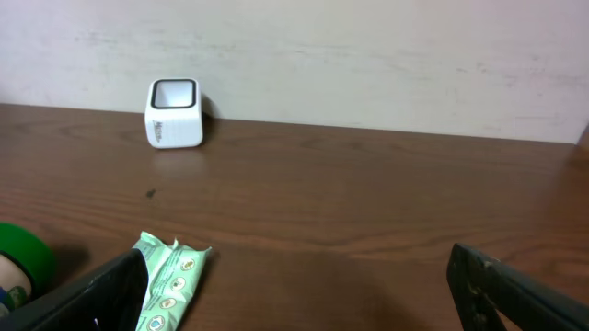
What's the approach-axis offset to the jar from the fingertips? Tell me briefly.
Still 4.4 inches.
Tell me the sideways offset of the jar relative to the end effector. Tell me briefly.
8.4 inches left or so.
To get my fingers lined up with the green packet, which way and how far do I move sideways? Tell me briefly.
Something like 4.2 inches left.
